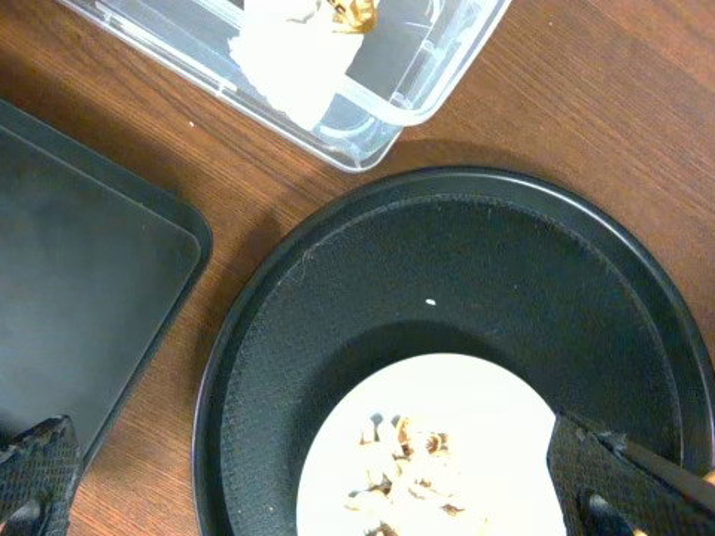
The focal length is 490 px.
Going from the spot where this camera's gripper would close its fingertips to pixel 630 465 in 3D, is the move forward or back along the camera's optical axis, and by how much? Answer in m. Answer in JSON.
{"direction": "back", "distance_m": 0.019}

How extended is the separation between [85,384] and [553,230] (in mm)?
334

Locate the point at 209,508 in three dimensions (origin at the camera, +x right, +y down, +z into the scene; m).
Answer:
(-0.089, 0.145, 0.283)

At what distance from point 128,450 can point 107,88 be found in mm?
231

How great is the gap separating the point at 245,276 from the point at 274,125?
10.3 cm

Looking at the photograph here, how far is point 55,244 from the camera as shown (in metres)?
0.283

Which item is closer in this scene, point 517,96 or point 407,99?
point 407,99

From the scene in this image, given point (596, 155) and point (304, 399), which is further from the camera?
point (596, 155)

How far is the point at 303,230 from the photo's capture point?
307 mm

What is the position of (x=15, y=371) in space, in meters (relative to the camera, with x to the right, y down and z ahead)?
(-0.205, 0.062, 0.272)

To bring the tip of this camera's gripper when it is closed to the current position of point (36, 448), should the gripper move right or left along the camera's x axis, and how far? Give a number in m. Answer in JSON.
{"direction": "left", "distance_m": 0.045}

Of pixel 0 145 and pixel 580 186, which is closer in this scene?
pixel 0 145

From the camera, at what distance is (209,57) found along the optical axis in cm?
31.5

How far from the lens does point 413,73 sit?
0.350 meters

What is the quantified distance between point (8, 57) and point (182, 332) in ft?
0.683

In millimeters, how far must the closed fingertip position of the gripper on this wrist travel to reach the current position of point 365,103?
178

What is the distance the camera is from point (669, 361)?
1.229 feet

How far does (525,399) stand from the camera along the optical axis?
327 millimetres

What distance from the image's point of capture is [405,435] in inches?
12.48

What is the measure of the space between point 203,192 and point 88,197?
7.1cm

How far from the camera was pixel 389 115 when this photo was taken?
235mm

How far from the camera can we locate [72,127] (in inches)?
11.58

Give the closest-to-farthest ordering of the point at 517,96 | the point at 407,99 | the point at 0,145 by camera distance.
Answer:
the point at 0,145 < the point at 407,99 < the point at 517,96

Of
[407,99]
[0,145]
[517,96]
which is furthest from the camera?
[517,96]

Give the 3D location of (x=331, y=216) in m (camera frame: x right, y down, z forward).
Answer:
(-0.018, -0.033, 0.314)

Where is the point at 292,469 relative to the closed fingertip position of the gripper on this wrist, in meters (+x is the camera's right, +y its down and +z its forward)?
(-0.033, 0.095, 0.211)

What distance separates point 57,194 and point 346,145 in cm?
18.9
